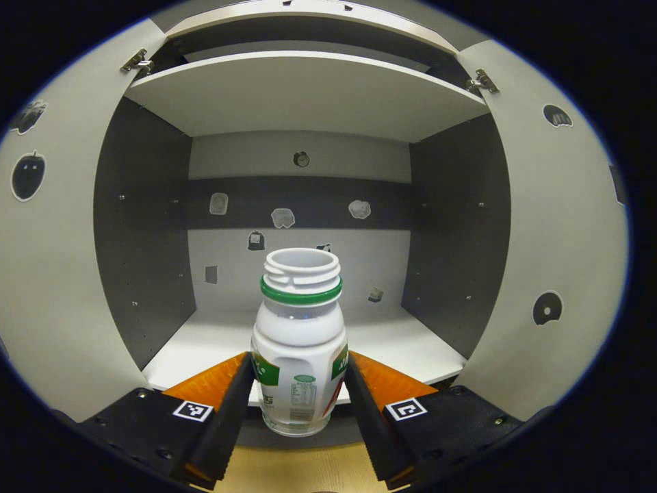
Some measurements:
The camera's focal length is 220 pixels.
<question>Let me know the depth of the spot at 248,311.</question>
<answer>about 17.9 in</answer>
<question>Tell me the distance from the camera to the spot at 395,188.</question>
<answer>about 18.3 in</answer>
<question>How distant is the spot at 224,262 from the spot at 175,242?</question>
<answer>about 4.5 in</answer>
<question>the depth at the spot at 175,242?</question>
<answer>about 13.5 in</answer>
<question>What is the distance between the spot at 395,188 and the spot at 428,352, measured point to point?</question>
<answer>about 15.0 in</answer>
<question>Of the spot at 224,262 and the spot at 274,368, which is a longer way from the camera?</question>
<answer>the spot at 224,262</answer>
